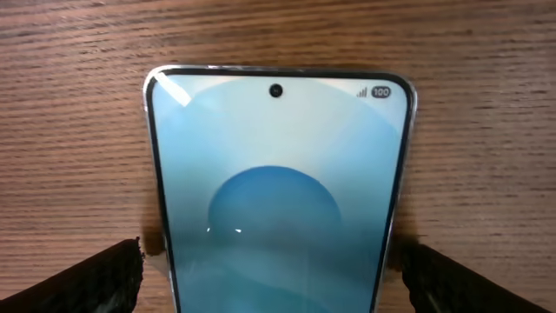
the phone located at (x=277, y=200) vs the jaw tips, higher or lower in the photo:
higher
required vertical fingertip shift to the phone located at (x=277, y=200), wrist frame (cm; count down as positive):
-2
